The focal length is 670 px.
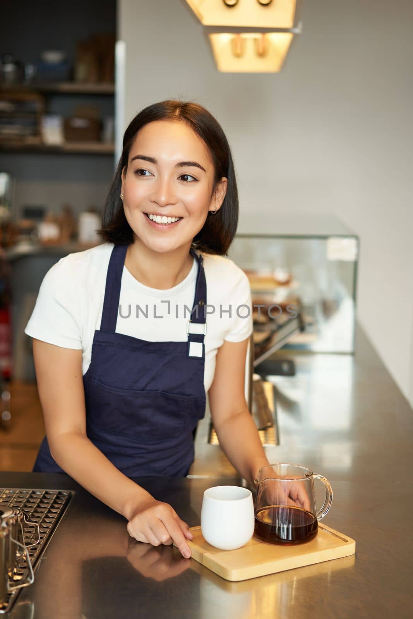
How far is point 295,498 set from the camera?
94 centimetres

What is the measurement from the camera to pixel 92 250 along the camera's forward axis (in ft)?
4.53

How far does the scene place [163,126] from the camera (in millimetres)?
1259

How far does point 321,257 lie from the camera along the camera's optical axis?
233 cm

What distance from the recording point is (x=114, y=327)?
1316 mm

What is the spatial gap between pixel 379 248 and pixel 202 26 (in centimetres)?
199

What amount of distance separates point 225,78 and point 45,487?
2485mm

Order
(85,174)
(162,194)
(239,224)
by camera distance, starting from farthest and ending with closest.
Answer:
(85,174)
(239,224)
(162,194)

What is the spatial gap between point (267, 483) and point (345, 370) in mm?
1295

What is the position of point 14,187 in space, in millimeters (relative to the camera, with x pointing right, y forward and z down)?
(-1419, 4965, -905)

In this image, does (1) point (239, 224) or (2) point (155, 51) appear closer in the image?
(1) point (239, 224)

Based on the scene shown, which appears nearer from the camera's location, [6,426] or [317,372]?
[317,372]

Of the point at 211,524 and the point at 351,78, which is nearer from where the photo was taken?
the point at 211,524

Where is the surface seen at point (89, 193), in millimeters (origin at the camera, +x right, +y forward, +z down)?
(-865, 4957, -855)

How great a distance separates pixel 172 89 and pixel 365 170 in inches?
39.9

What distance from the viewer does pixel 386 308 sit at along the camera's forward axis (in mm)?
3352

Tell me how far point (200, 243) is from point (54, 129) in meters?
3.38

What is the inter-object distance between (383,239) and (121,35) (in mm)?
1596

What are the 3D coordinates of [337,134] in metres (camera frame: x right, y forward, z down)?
(0.63, 3.25, -0.84)

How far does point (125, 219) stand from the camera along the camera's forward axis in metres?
1.42

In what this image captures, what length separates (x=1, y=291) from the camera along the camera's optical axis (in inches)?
183

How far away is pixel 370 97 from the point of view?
3.20 metres

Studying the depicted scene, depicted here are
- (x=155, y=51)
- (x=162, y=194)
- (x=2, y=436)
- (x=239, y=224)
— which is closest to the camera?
(x=162, y=194)
